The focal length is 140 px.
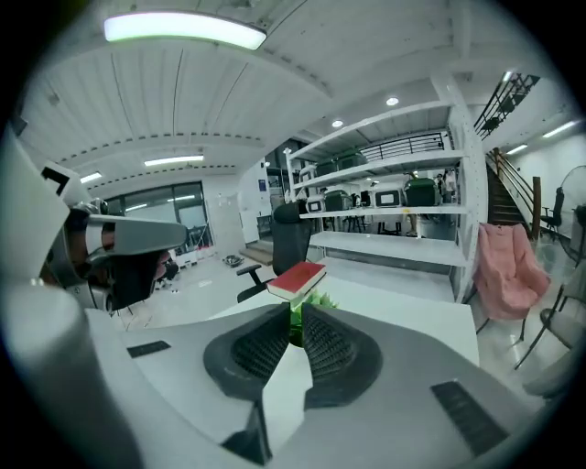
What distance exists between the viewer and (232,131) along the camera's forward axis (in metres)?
2.300

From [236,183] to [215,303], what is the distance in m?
4.009

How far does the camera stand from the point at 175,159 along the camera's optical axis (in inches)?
76.48

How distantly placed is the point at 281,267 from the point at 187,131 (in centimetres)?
297.8

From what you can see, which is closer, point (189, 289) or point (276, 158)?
point (189, 289)

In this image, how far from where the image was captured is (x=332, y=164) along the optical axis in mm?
1509

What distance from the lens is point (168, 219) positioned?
3480 millimetres

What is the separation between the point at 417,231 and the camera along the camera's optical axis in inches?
92.15

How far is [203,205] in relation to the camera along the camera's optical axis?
13.705 feet

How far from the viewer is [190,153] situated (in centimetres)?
260.1

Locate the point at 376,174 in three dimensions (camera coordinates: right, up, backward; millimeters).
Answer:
(994, 756, -1459)

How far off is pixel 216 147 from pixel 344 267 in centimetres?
381.9

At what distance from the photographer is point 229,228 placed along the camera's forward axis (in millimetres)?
4235

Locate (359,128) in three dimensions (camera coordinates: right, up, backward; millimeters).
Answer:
(645, 1082, -1107)

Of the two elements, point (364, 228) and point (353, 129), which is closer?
point (353, 129)

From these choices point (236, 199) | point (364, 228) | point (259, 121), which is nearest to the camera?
point (259, 121)

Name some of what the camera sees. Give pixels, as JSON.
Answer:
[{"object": "plant", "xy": [295, 321]}]

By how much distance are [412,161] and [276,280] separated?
1.336 m
